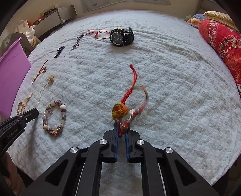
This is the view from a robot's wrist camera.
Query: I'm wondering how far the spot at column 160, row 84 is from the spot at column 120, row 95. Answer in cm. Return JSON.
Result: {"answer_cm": 7.1}
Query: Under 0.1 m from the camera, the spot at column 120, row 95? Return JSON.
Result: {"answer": false}
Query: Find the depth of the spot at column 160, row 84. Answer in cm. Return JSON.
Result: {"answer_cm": 14.9}
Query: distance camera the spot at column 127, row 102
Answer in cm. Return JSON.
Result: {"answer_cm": 13.7}
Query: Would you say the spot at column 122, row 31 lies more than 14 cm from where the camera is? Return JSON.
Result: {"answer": true}
